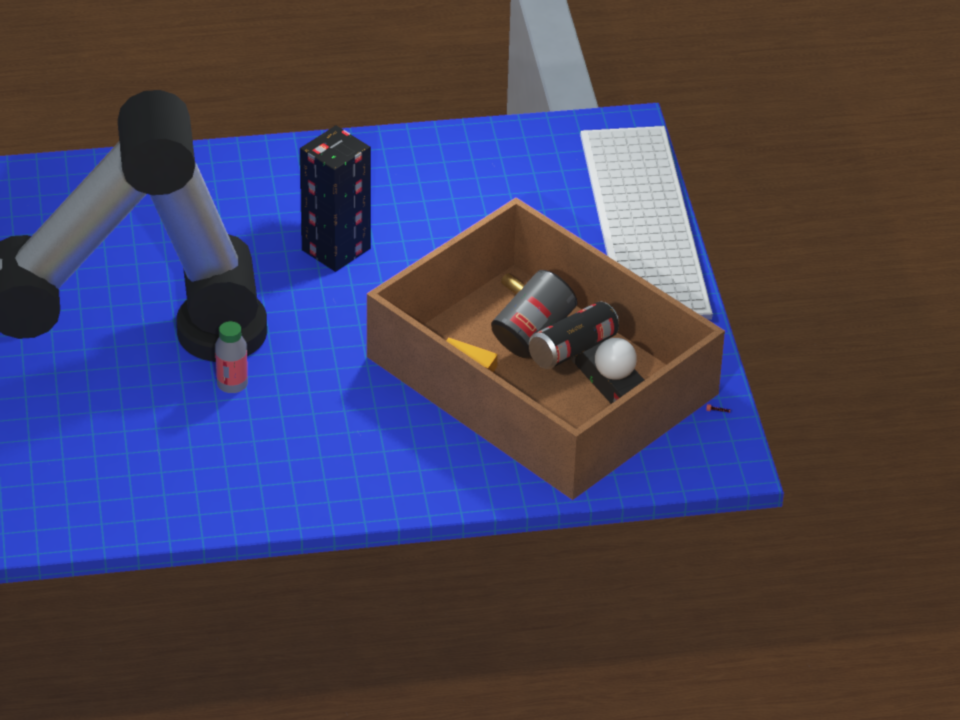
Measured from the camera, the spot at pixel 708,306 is 4.59 m away.
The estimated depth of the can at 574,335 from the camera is 4.37 m.
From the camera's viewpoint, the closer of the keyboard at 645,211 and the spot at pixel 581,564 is the keyboard at 645,211.
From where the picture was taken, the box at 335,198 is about 4.56 m away.
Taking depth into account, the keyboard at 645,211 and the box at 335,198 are 0.49 m apart.
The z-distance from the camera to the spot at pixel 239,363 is 4.43 m.
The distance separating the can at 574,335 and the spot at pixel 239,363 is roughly 0.47 m.
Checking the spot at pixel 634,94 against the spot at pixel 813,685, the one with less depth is the spot at pixel 813,685.
